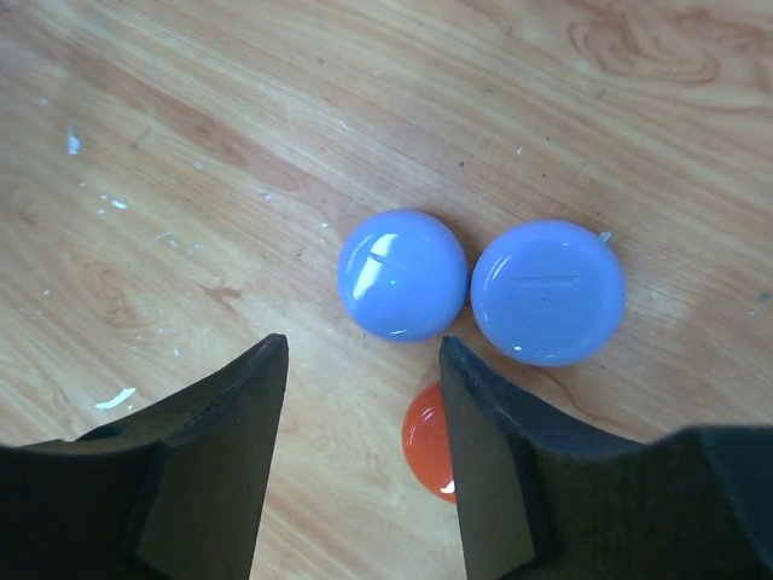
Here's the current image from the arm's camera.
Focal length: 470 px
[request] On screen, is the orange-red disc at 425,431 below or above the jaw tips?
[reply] Below.
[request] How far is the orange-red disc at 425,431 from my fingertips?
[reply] 4.8 centimeters.
